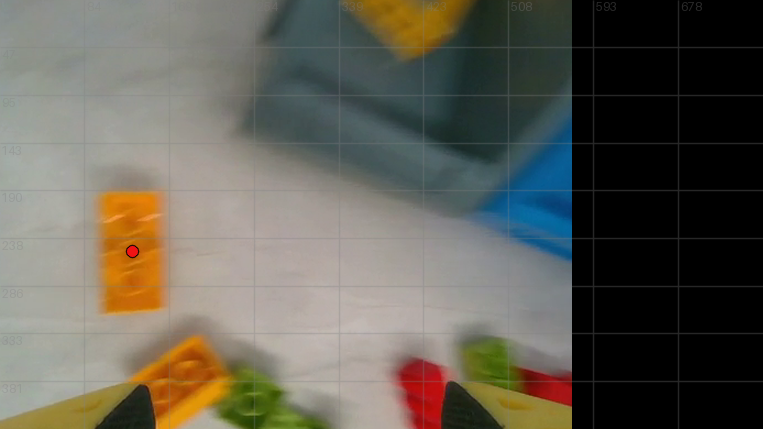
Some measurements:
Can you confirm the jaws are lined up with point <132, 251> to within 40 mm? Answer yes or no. no
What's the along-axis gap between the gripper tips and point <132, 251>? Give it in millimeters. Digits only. 133
